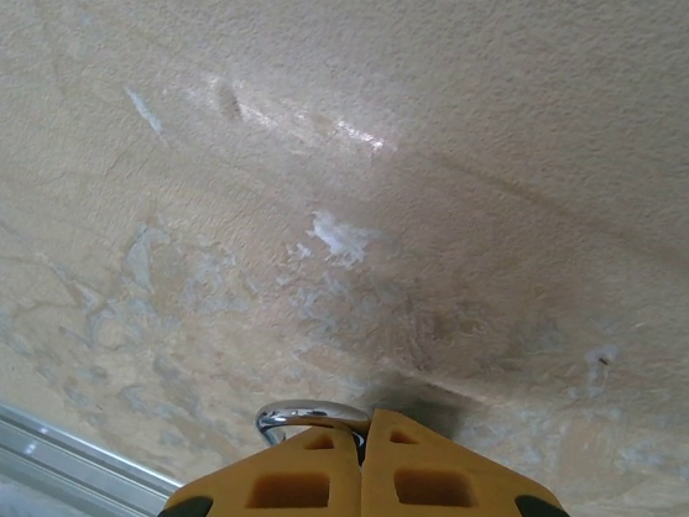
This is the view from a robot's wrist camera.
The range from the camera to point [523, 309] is 3 inches.
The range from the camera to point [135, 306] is 5 inches.
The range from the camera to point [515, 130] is 3 inches.
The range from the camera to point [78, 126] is 4 inches.
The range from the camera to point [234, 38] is 3 inches.
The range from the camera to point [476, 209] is 3 inches.
